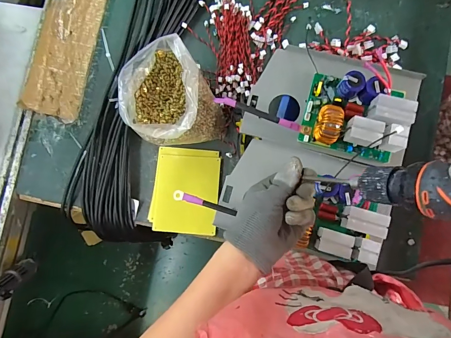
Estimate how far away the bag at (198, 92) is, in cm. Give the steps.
Opposite edges: (171, 34), (171, 145)
Real size ≈ 20.3 cm
Apparent size = 145 - 34 = 111 px
Focal length ≈ 310 px
Depth = focal length · real size / apparent size = 310 · 20.3 / 111 = 56.7 cm
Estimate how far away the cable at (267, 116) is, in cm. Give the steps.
Opposite edges: (215, 97), (310, 132)
Real size ≈ 17.0 cm
Apparent size = √((310 - 215)² + (132 - 97)²) = 101 px
Depth = focal length · real size / apparent size = 310 · 17.0 / 101 = 52.2 cm
